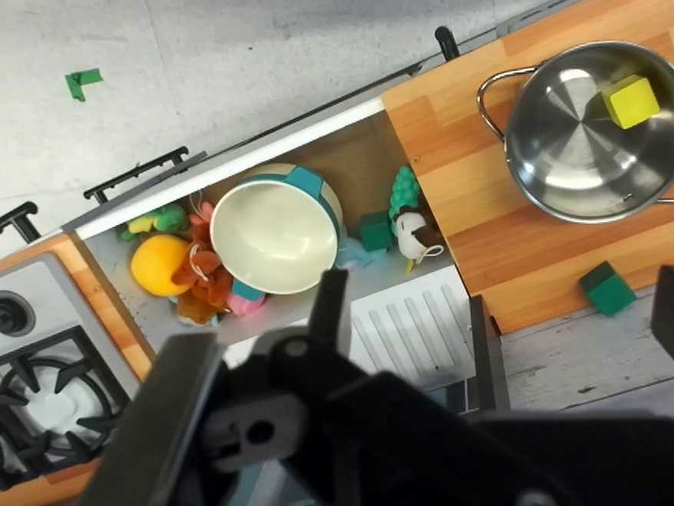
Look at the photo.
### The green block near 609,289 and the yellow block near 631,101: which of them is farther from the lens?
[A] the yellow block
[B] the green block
[B]

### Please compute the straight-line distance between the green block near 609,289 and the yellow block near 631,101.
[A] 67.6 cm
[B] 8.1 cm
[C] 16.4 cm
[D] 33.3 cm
[C]

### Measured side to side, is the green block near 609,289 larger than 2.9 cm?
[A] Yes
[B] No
[A]

